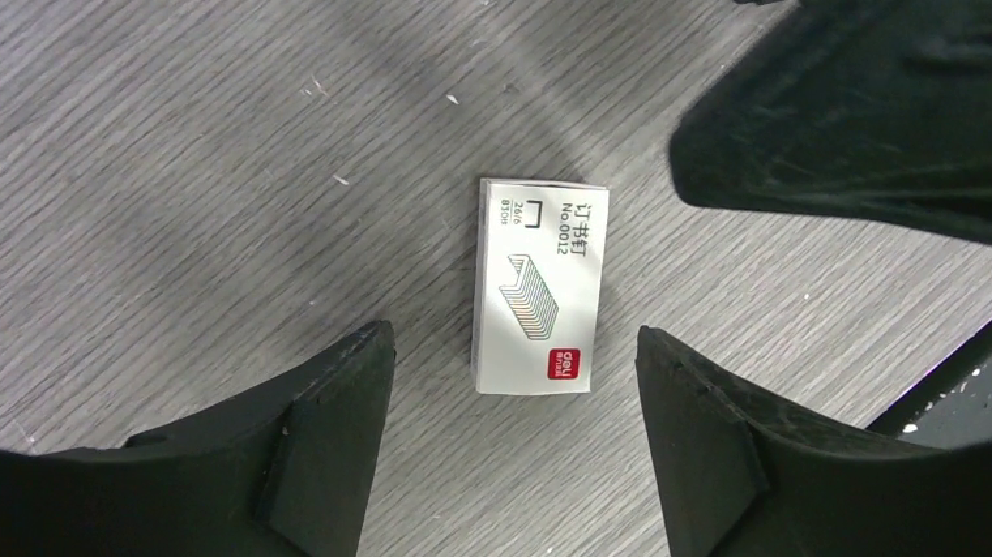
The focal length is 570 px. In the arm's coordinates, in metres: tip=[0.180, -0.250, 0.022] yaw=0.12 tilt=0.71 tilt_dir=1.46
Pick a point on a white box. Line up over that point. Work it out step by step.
White box: pixel (544, 217)
Where the gripper would land: (511, 336)
Gap right in the picture ≈ 0.007 m
Gap up in the picture ≈ 0.032 m
Picture right, in the arm's axes = (cos(yaw), sin(yaw)) = (cos(0.12), sin(0.12)) = (0.993, 0.120)
Picture up, in the arm's axes = (-sin(yaw), cos(yaw)) = (-0.120, 0.993)
Move = gap right × picture right + gap up × picture up = 0.007 × (0.993, 0.120) + 0.032 × (-0.120, 0.993) = (0.003, 0.033) m
Goal = tip + move = (0.180, -0.250) + (0.003, 0.033) = (0.183, -0.217) m
Length of the move = √(0.003² + 0.033²) = 0.033 m
Lined up to begin with (within 0.02 m)? 0.033 ≥ 0.02, so no
